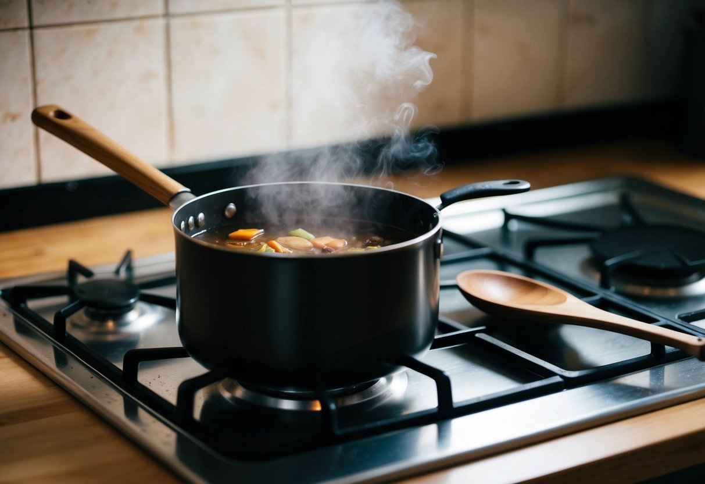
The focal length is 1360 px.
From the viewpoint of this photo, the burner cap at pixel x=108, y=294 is 1.18 m away.
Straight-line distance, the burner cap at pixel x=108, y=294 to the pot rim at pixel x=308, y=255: 0.30 m.
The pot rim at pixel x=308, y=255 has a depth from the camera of 0.94 m.
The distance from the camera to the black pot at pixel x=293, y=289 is 0.95 m.
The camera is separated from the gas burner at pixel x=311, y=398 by 1.00 m.
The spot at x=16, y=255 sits 1.34 m from the camera.
